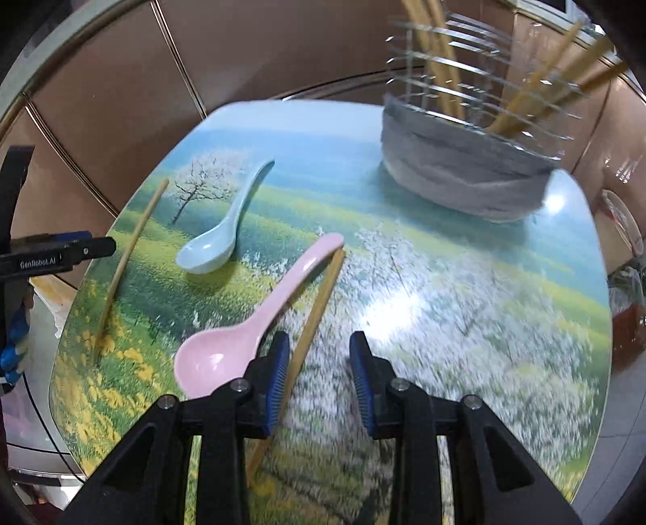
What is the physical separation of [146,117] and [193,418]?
456 mm

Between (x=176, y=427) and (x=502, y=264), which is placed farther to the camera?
(x=502, y=264)

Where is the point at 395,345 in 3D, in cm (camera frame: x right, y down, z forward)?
(4.8, 4.6, 14.8)

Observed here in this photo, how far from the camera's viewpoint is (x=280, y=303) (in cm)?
16.0

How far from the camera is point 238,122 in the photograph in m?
0.303

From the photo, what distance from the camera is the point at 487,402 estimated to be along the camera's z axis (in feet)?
0.389

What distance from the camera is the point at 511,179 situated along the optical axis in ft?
0.403

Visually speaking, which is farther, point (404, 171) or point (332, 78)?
point (332, 78)

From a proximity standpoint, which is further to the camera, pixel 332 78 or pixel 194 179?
pixel 332 78

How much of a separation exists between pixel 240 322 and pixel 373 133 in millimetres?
241

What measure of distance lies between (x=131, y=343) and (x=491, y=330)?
0.295 metres

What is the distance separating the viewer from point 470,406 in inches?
2.46

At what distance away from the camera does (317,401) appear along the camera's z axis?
13.9 centimetres

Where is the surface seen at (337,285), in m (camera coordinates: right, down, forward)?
(0.012, 0.009, 0.172)

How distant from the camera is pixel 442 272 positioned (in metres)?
0.164

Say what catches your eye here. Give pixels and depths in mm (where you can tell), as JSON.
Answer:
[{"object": "pink spoon", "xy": [246, 335], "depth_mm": 152}, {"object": "table", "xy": [485, 323], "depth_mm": 143}, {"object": "wire utensil holder", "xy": [460, 178]}, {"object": "pale blue spoon", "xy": [226, 230], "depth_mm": 197}, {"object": "orange bag", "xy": [630, 323]}]

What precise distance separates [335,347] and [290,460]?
0.082 metres

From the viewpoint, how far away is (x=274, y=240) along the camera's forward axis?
19.6cm
